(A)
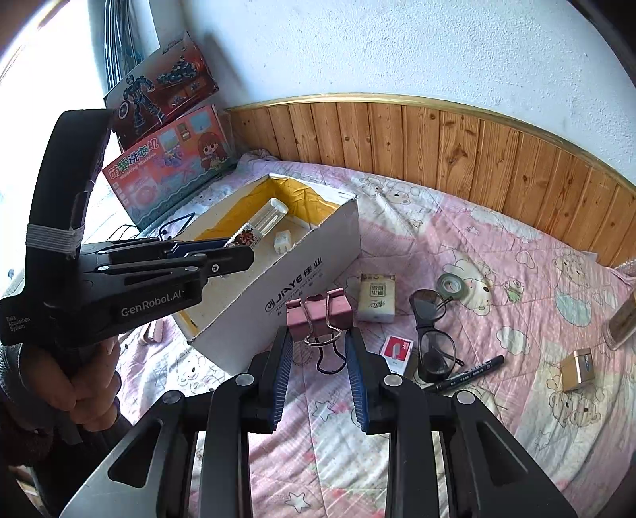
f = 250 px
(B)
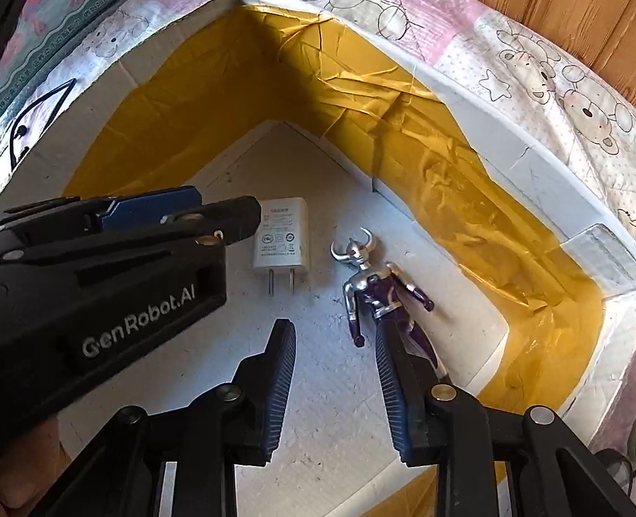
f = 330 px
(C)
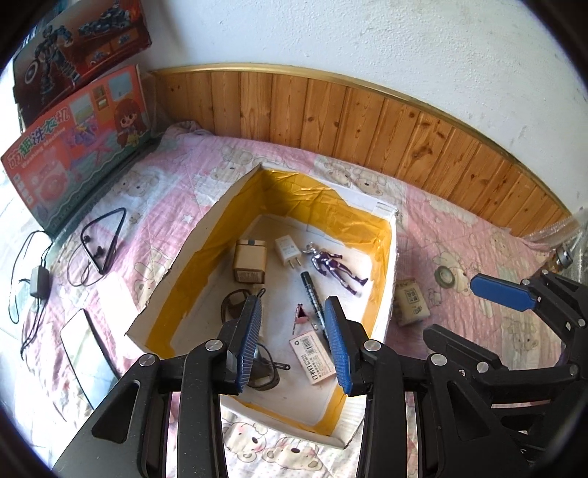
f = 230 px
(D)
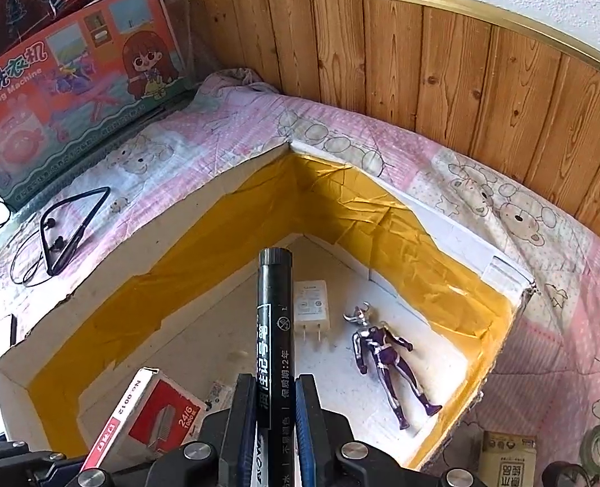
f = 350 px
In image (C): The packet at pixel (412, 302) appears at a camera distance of 32 cm.
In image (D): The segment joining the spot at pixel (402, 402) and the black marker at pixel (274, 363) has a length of 18 cm.
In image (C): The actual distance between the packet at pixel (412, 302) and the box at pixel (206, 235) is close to 32 cm.
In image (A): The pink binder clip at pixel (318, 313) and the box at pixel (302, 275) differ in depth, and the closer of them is the pink binder clip.
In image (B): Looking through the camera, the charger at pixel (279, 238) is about 19 cm away.
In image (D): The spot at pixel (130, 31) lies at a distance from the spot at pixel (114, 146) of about 25 cm.
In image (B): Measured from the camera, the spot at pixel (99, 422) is 19 cm away.
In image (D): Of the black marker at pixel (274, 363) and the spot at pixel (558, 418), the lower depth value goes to the black marker at pixel (274, 363).
